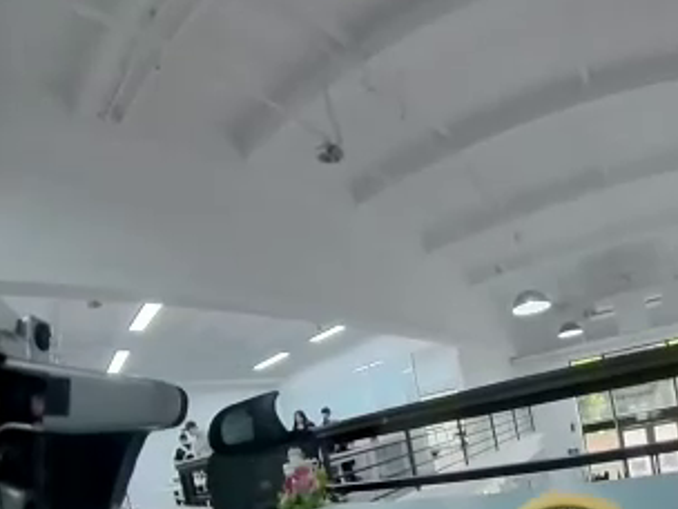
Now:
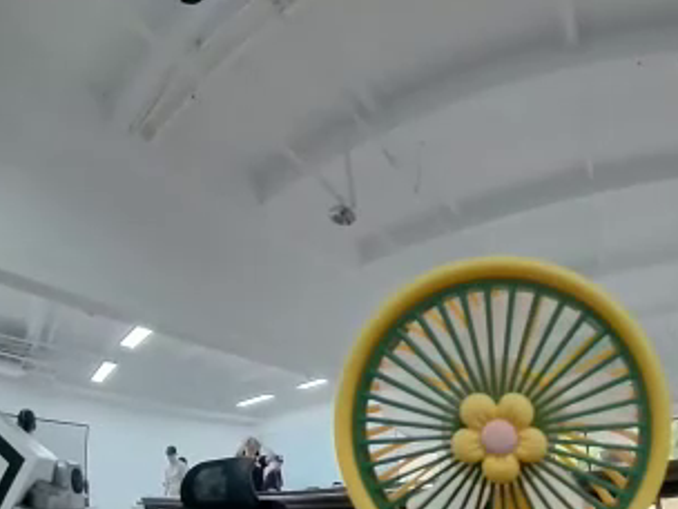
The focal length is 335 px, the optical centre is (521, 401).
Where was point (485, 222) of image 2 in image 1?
[478, 142]
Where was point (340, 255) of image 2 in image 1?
[333, 196]
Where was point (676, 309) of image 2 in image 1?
out of view
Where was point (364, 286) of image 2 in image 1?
[363, 227]
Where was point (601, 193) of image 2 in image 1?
[599, 98]
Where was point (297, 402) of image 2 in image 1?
[314, 356]
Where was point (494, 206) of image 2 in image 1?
[486, 124]
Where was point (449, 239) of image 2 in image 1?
[443, 165]
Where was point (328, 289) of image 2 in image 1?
[327, 234]
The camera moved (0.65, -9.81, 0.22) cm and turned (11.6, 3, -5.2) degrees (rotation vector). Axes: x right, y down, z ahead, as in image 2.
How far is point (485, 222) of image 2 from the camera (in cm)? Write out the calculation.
Same point in image 1: (478, 142)
Lens distortion: too large to triangulate
Depth by eye ≈ 336.7 cm
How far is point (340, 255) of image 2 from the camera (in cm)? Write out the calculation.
Same point in image 1: (333, 196)
Lens distortion: too large to triangulate
Depth by eye ≈ 339.6 cm
